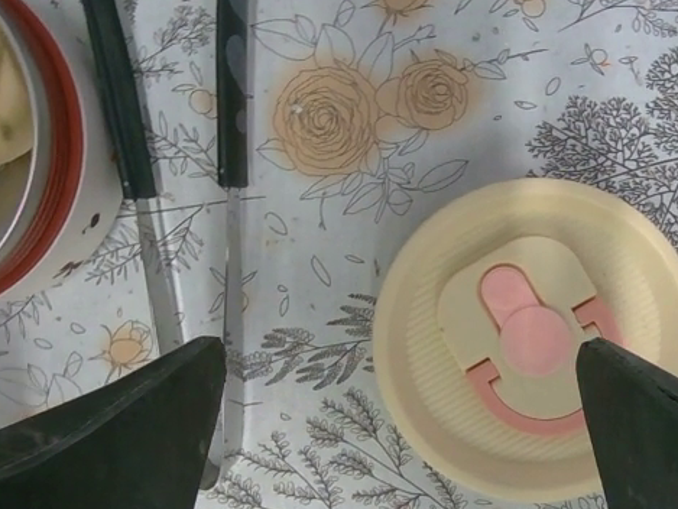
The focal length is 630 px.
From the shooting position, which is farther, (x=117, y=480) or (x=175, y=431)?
(x=175, y=431)

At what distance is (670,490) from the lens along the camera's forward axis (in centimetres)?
9.3

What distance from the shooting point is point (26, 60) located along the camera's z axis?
193 mm

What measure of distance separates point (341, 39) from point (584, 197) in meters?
0.11

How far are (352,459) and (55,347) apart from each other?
12.5cm

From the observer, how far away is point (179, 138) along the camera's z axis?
24.8cm

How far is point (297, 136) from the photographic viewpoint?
24.2cm

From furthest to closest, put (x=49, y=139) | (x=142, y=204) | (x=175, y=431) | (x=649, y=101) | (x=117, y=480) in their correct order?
(x=142, y=204), (x=649, y=101), (x=49, y=139), (x=175, y=431), (x=117, y=480)

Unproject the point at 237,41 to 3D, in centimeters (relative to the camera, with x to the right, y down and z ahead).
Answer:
(-3.4, -7.2, 21.9)

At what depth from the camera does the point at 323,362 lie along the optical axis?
0.24m

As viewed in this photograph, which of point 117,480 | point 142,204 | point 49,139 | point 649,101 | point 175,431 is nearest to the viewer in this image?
point 117,480

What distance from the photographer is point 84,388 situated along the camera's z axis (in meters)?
0.26

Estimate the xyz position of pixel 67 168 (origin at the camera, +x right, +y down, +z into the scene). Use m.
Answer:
(-0.085, -0.027, 0.207)

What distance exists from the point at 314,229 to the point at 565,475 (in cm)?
12.9

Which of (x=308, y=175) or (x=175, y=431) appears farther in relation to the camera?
(x=308, y=175)

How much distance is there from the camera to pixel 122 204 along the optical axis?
0.25 metres

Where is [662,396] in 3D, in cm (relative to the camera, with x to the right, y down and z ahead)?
(5.4, 2.4, 9.8)

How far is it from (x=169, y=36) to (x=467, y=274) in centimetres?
14.4

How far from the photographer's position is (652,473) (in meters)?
0.10

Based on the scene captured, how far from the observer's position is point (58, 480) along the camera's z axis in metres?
0.08

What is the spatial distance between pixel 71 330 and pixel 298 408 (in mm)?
95
